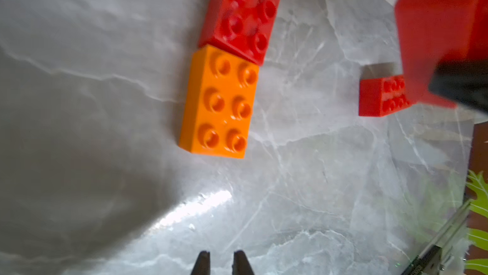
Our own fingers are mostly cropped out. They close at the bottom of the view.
How should I move — left/right, up/down — so the gripper aims at the orange lego brick seen at [223, 81]? Round it.
Answer:
0 centimetres right, 7 centimetres up.
how much further forward from the fingertips to the orange lego brick seen at [223, 81]
Round it.
Answer:
4 centimetres.
